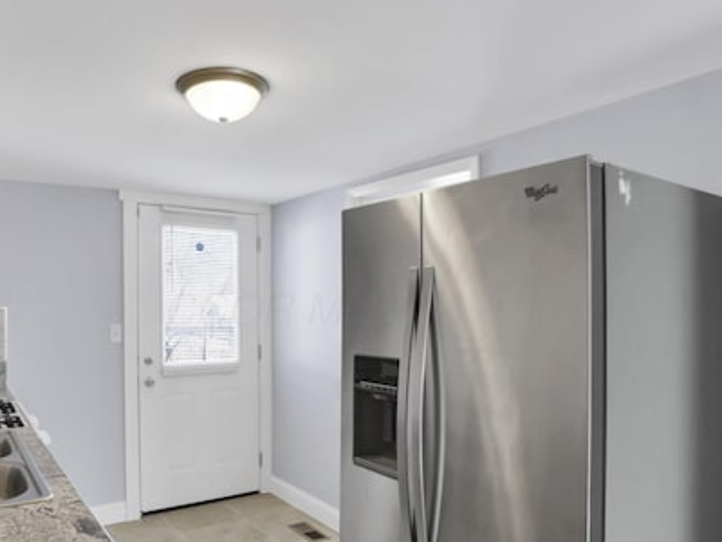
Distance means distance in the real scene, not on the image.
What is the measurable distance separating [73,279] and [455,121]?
247 cm

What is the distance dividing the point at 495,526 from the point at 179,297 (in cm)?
284

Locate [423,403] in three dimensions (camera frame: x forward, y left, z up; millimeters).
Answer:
(1785, -181, -404)

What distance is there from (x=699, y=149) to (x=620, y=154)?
270mm

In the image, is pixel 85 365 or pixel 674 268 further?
pixel 85 365

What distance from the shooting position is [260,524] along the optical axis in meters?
3.61

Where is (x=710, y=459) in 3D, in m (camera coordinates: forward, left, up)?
(1.91, -1.05, -0.58)

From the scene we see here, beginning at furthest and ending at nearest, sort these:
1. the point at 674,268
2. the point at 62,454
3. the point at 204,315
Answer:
1. the point at 204,315
2. the point at 62,454
3. the point at 674,268

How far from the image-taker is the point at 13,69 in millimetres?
1795

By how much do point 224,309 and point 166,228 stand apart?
71 centimetres

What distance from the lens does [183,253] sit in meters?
3.93

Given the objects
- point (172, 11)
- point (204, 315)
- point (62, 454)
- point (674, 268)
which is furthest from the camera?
point (204, 315)

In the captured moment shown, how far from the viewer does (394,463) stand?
2002 mm

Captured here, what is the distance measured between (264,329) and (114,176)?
1.58 m

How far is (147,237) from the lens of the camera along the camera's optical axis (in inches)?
148

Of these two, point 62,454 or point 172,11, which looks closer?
point 172,11

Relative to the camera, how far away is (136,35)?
1.63 meters

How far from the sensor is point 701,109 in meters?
2.16

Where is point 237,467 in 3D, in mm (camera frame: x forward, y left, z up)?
(4138, 913, -1445)

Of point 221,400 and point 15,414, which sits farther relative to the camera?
point 221,400

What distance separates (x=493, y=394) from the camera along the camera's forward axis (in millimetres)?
1651

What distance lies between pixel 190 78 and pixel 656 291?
5.04 ft

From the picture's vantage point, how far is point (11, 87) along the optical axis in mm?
1938
